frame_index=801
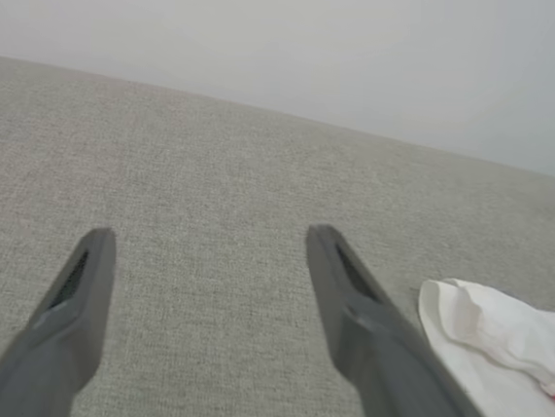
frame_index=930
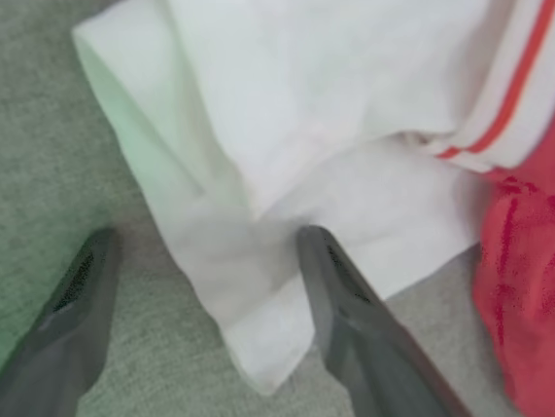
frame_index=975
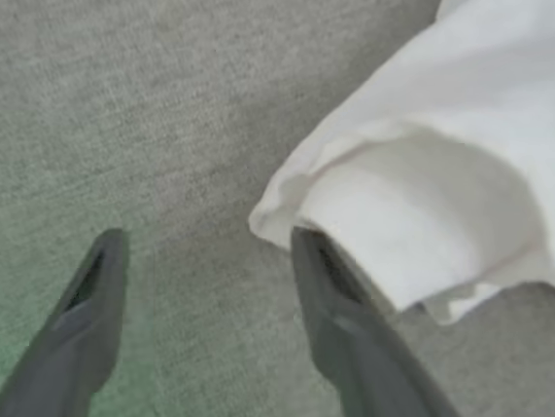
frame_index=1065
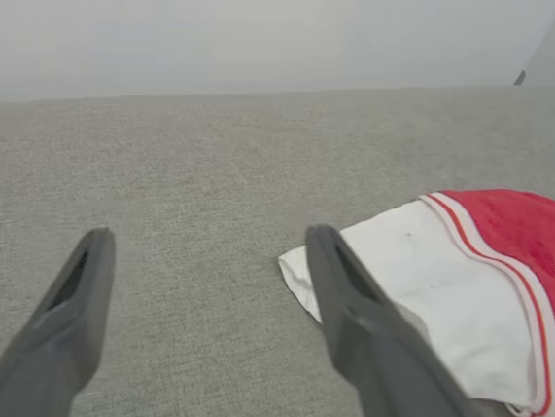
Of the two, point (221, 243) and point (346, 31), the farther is point (346, 31).
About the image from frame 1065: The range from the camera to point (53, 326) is 71 mm.
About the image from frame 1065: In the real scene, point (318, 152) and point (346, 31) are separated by 300 mm, point to point.
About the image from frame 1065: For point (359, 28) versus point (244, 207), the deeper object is point (359, 28).
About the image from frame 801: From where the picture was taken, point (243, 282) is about 233 mm away.
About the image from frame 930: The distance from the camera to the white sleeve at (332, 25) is 81 mm.
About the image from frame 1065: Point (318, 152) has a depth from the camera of 372 mm.
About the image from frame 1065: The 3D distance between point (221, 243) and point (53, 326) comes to 208 mm.
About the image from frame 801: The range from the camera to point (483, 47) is 584 mm.
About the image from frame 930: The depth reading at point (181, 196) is 89 mm.
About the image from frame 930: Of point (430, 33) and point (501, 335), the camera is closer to point (430, 33).
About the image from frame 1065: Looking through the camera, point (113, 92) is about 526 mm away.
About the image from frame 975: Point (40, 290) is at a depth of 109 mm.
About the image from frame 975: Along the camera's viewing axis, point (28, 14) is 120 mm out.
